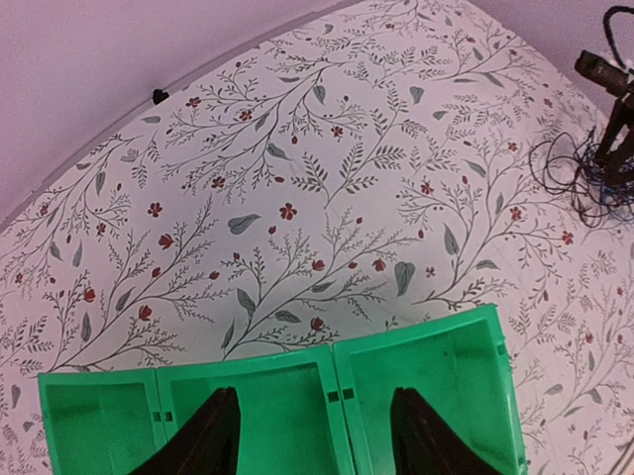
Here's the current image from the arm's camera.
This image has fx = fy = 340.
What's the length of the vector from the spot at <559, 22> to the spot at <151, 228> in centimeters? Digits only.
68.0
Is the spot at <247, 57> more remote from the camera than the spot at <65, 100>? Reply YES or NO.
YES
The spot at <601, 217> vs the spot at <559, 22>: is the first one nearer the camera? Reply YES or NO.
YES
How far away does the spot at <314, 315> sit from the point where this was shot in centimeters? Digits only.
29.0
